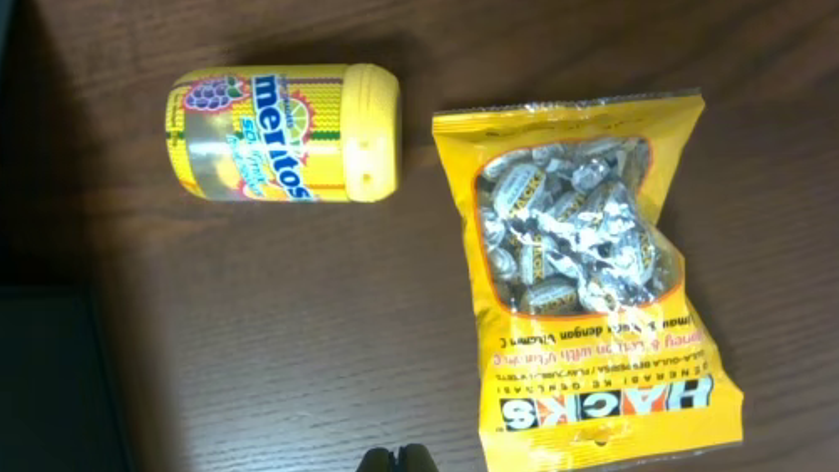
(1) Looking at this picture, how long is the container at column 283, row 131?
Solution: 9.3 cm.
